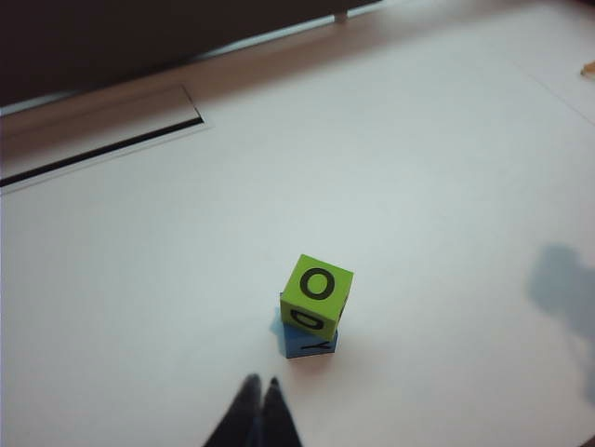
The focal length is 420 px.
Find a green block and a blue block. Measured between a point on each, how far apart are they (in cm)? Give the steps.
Green block: at (314, 295), depth ≈ 35.8 cm
Blue block: at (302, 344), depth ≈ 40.0 cm
Gap in the image plane ≈ 5.4 cm
Depth gap = 40.0 - 35.8 = 4.2 cm
Distance = √(gap in the image plane² + depth gap²) = √(5.4² + 4.2²) = 6.8 cm
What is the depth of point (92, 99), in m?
0.65
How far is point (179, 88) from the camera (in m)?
0.67
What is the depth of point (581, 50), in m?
0.75
